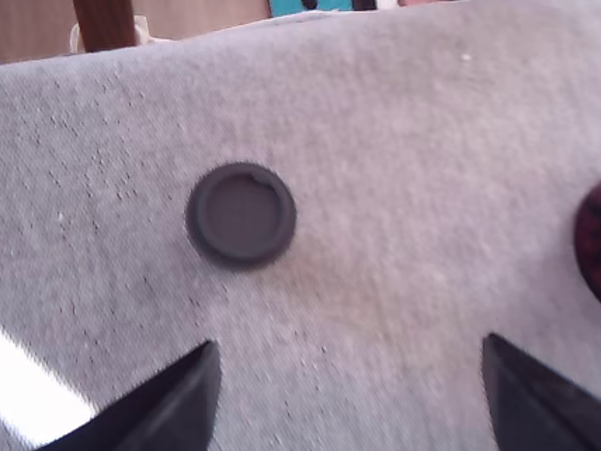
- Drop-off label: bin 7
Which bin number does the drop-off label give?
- The drop-off label gives bin 7.
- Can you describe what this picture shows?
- A dark round object with a raised rim lies on a grey fabric surface between two dark gripper fingers, with part of a dark red object at the right edge.
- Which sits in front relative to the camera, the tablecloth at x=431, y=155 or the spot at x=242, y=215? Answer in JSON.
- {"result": "spot at x=242, y=215"}
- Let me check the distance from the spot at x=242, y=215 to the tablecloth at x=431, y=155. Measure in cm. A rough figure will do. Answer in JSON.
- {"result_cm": 10}
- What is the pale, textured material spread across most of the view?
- Grey fabric
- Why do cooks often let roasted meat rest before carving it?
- Resting helps the meat keep its juices when it is cut.
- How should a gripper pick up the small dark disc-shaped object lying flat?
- Gently pinch its sides
